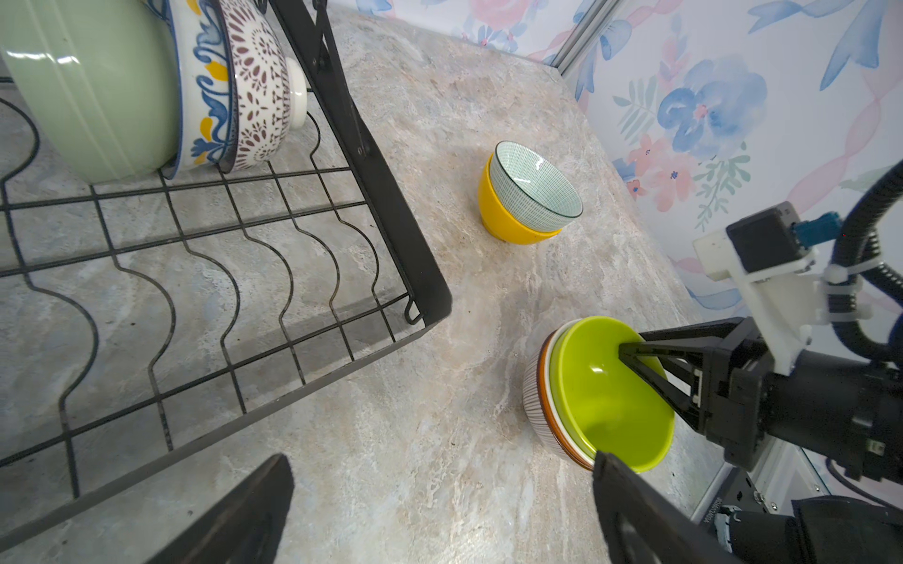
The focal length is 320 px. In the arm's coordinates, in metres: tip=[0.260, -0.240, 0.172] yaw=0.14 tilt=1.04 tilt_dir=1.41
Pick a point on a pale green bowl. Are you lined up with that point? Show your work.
Pale green bowl: at (89, 55)
Going straight down, the gripper lands at: (346, 469)
Offset right in the picture ~ -0.158 m
Offset up in the picture ~ 0.156 m
Picture right, in the arm's axes = (cos(yaw), sin(yaw)) = (cos(0.14), sin(0.14)) = (0.990, 0.140)
Picture up, in the arm's axes = (-sin(yaw), cos(yaw)) = (-0.140, 0.990)
Move = offset right * picture right + offset up * picture up = -0.158 * (0.990, 0.140) + 0.156 * (-0.140, 0.990) = (-0.178, 0.132) m
Goal = tip + move = (0.260, -0.240) + (-0.178, 0.132) = (0.082, -0.108) m
Distance to move = sqrt((-0.178)**2 + 0.132**2) = 0.222 m
Lined up (within 0.02 m)? 0.222 >= 0.02, so no
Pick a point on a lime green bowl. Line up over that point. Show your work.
Lime green bowl: at (616, 416)
Going straight down, the gripper lands at: (346, 469)
Offset right in the picture ~ 0.221 m
Offset up in the picture ~ 0.037 m
Picture right, in the arm's axes = (cos(yaw), sin(yaw)) = (cos(0.14), sin(0.14)) = (0.990, 0.140)
Picture up, in the arm's axes = (-sin(yaw), cos(yaw)) = (-0.140, 0.990)
Move = offset right * picture right + offset up * picture up = 0.221 * (0.990, 0.140) + 0.037 * (-0.140, 0.990) = (0.214, 0.068) m
Goal = tip + move = (0.260, -0.240) + (0.214, 0.068) = (0.474, -0.172) m
Distance to move = sqrt(0.214**2 + 0.068**2) = 0.225 m
Lined up before moving (within 0.02 m)? 0.225 >= 0.02, so no
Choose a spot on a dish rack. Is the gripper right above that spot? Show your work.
Dish rack: at (148, 271)
Going straight down, the gripper lands at: (346, 469)
Offset right in the picture ~ -0.144 m
Offset up in the picture ~ 0.106 m
Picture right, in the arm's axes = (cos(yaw), sin(yaw)) = (cos(0.14), sin(0.14)) = (0.990, 0.140)
Picture up, in the arm's axes = (-sin(yaw), cos(yaw)) = (-0.140, 0.990)
Move = offset right * picture right + offset up * picture up = -0.144 * (0.990, 0.140) + 0.106 * (-0.140, 0.990) = (-0.157, 0.085) m
Goal = tip + move = (0.260, -0.240) + (-0.157, 0.085) = (0.103, -0.155) m
Distance to move = sqrt((-0.157)**2 + 0.085**2) = 0.179 m
Lined up (within 0.02 m)? 0.179 >= 0.02, so no
